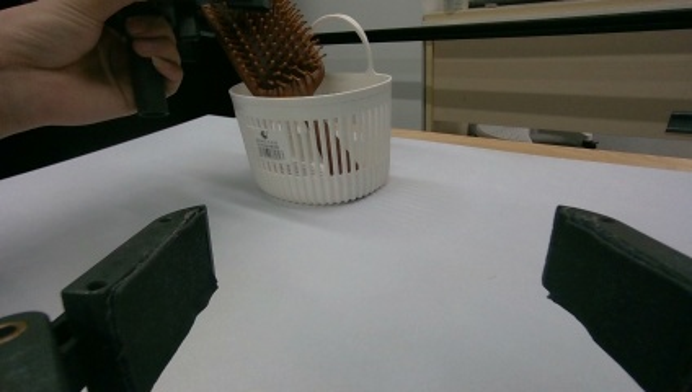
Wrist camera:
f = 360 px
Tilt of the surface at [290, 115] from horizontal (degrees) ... 87
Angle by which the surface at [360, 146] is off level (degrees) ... 88
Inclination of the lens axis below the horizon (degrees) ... 27
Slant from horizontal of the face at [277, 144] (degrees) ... 86
